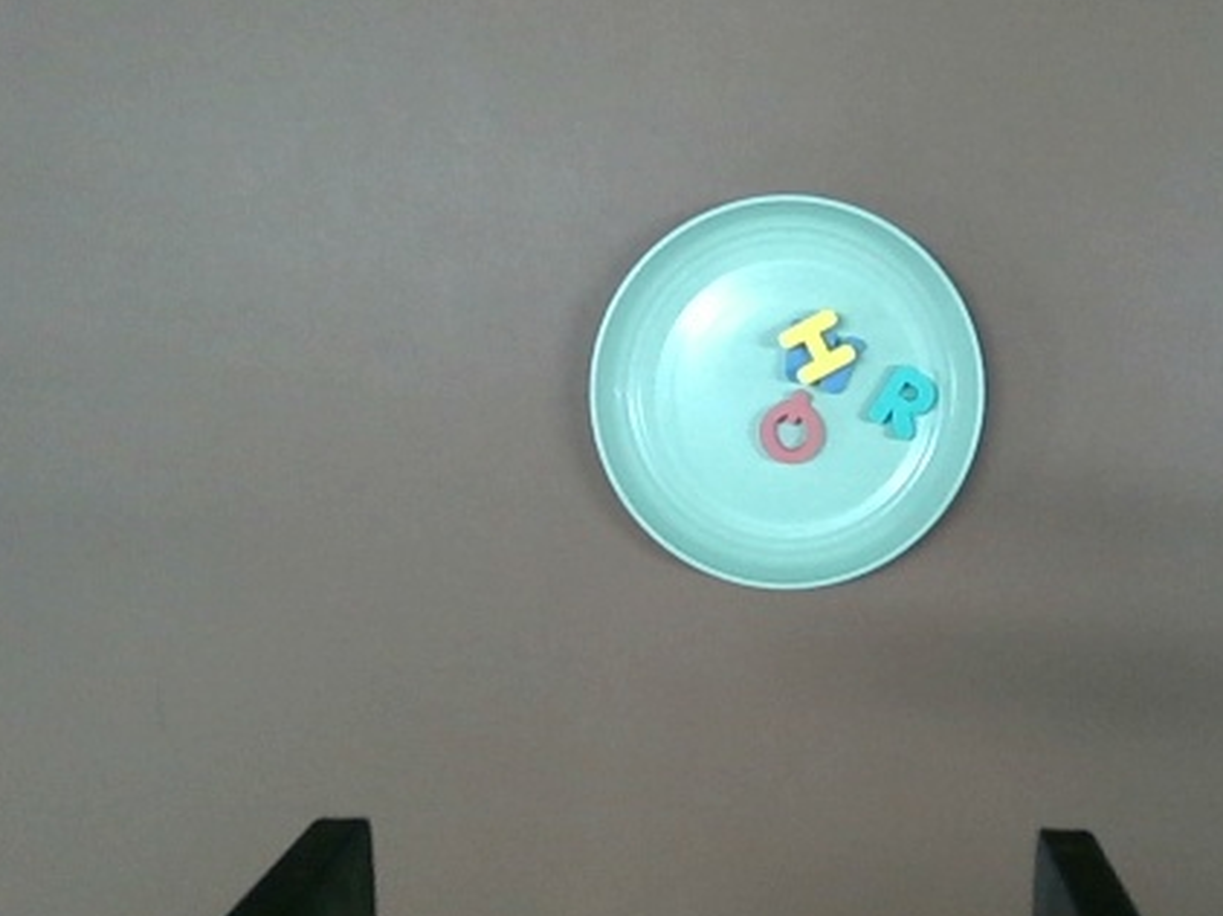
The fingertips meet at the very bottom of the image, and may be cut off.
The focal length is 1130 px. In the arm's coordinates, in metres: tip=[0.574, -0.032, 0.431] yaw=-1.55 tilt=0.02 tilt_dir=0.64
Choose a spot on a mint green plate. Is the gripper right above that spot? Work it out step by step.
Mint green plate: pixel (688, 375)
Going straight down, the gripper lands at: (768, 517)
Gap right in the image ≈ -0.040 m
Gap up in the image ≈ 0.075 m
Image right, in the arm's axes = (cos(yaw), sin(yaw)) = (cos(-1.55), sin(-1.55)) = (0.021, -1.000)
Image up, in the arm's axes = (-sin(yaw), cos(yaw)) = (1.000, 0.021)
Move = gap right × image right + gap up × image up = -0.040 × (0.021, -1.000) + 0.075 × (1.000, 0.021) = (0.074, 0.042) m
Target = tip + move = (0.574, -0.032) + (0.074, 0.042) = (0.648, 0.010) m
Distance to move = √(0.074² + 0.042²) = 0.085 m
Lined up (within 0.02 m)? 0.085 ≥ 0.02, so no
